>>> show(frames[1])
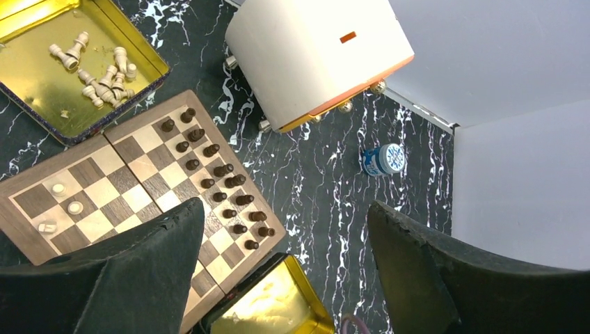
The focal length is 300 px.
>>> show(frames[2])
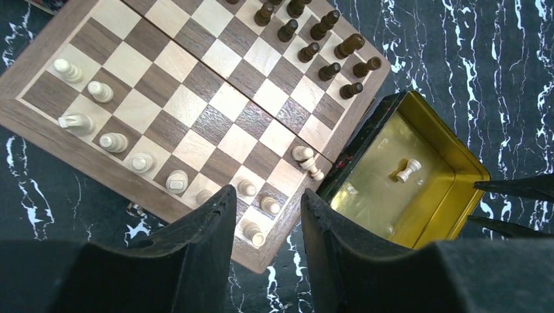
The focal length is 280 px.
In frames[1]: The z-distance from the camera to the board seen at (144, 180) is 41.5 centimeters.
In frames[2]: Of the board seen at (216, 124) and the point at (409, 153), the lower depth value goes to the board seen at (216, 124).
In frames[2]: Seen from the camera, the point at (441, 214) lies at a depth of 37.3 centimeters.
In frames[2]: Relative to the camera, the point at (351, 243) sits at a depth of 7.5 centimeters.
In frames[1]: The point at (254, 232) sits 49.4 centimeters from the camera.
